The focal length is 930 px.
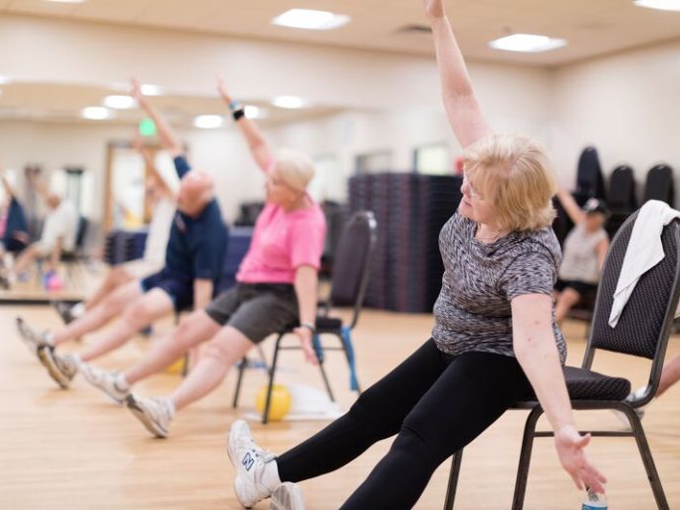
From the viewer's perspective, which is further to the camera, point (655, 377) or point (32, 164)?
point (32, 164)

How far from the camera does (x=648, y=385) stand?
2.39m

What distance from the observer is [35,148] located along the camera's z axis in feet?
33.5

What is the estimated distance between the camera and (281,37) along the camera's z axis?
31.9 feet

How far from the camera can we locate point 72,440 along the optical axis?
11.6 ft

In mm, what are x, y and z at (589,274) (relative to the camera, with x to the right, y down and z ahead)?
(1997, 155, 7448)

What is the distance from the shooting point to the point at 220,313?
400cm

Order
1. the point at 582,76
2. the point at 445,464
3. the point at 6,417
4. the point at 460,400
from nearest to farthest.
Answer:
the point at 460,400
the point at 445,464
the point at 6,417
the point at 582,76

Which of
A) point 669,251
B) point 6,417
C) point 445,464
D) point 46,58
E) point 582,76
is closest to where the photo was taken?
point 669,251

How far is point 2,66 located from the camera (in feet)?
28.9

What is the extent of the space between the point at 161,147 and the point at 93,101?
309 centimetres

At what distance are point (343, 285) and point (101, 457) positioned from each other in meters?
1.51

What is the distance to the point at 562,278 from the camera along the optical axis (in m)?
8.20

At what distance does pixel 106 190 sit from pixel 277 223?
789cm

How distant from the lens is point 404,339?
751cm

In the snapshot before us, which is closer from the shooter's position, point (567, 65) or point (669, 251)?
point (669, 251)

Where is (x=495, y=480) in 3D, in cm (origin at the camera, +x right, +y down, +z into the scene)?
(52, 75, 309)

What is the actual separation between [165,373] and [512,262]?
12.1 feet

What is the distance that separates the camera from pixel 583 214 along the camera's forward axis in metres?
7.51

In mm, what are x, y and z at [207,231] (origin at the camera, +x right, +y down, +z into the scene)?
(-668, -118, 4665)

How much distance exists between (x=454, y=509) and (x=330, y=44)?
7.93m

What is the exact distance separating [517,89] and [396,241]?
252cm
